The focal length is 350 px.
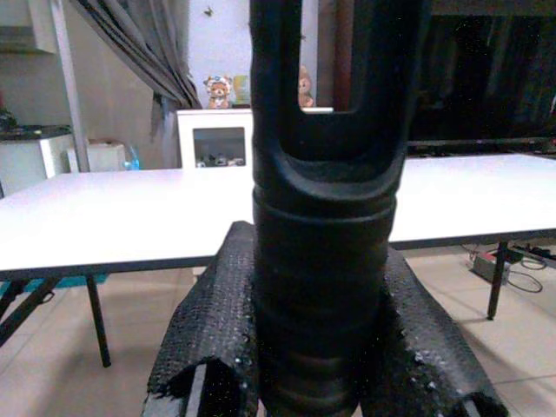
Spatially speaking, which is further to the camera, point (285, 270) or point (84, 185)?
point (84, 185)

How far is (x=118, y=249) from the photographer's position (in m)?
0.54

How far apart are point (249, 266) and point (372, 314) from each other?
2.6 cm

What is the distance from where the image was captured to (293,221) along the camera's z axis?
5.8 cm

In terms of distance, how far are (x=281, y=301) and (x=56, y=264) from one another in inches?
21.35

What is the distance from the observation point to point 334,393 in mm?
68

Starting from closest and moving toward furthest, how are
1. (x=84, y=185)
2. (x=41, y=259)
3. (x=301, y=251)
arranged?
(x=301, y=251)
(x=41, y=259)
(x=84, y=185)

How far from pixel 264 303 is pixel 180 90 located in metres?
1.82

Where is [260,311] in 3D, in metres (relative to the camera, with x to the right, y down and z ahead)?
(-0.003, 0.020, 0.065)

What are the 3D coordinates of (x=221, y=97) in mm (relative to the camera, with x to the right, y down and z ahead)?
(-282, -529, 1731)

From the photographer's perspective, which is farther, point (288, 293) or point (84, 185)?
point (84, 185)

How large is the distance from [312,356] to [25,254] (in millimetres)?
605

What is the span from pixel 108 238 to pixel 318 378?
1.934 ft

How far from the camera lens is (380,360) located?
0.06 meters

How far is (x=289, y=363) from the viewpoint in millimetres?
66

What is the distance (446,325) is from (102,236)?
0.61 m

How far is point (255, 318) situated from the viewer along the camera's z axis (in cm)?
6.6

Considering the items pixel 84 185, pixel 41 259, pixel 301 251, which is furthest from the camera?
pixel 84 185

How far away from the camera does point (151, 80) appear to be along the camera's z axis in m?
1.69

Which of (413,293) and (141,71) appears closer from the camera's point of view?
(413,293)

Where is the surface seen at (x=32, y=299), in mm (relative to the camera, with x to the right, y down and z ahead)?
(-554, 213, 789)

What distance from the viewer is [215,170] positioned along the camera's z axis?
102.4 centimetres

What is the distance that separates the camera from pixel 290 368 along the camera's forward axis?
0.07m
